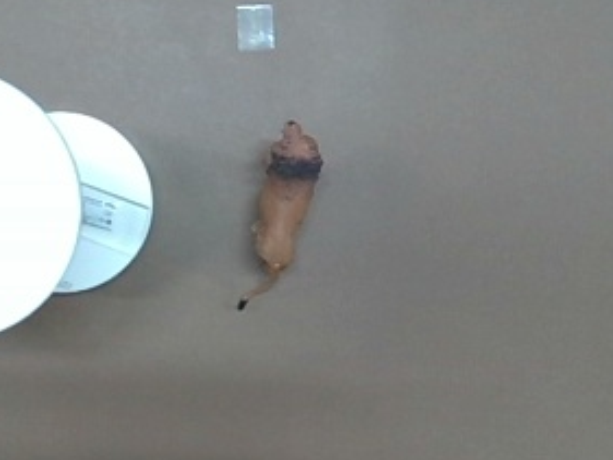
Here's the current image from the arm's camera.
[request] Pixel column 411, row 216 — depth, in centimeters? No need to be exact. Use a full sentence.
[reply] In camera coordinates, pixel column 411, row 216 has a depth of 60 centimeters.
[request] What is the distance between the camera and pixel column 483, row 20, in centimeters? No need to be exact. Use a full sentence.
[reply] Along the camera's viewing axis, pixel column 483, row 20 is 60 centimeters out.
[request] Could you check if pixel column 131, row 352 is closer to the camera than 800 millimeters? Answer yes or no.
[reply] Yes
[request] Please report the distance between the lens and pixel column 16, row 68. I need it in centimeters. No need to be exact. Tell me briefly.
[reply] Pixel column 16, row 68 sits 55 centimeters from the camera.
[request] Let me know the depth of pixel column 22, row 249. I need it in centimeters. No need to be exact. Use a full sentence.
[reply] The camera is separated from pixel column 22, row 249 by 35 centimeters.
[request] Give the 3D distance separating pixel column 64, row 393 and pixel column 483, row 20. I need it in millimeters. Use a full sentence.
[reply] The segment joining pixel column 64, row 393 and pixel column 483, row 20 has a length of 386 millimeters.
